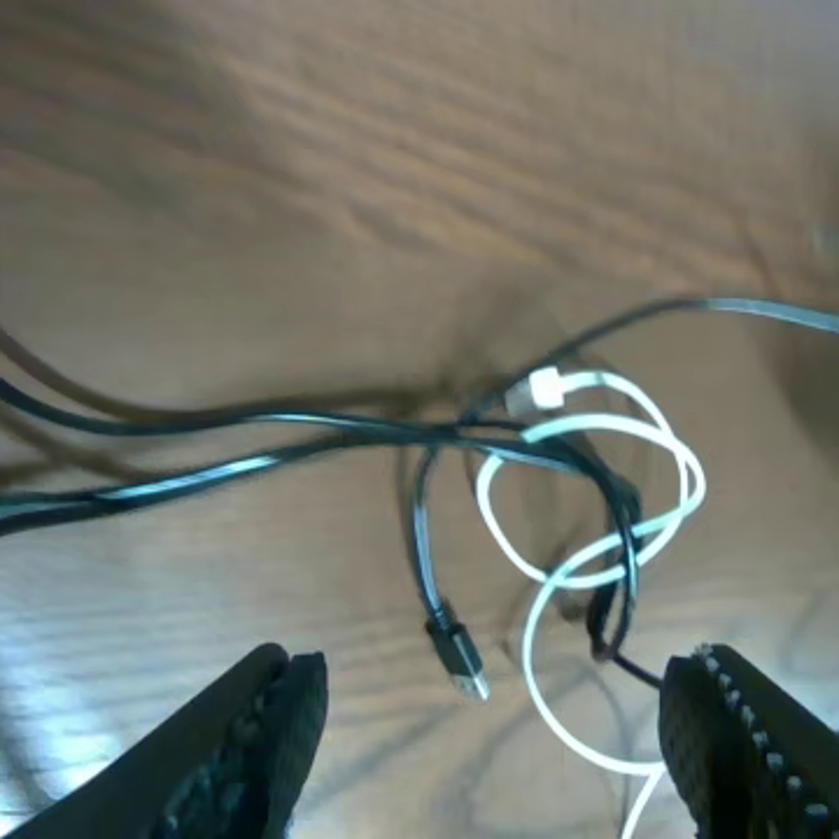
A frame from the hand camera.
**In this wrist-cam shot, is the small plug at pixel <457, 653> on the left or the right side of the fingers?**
left

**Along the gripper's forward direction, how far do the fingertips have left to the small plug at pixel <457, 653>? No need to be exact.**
approximately 0.15 m

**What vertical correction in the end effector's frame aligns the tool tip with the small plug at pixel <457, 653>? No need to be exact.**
down: 0.14 m

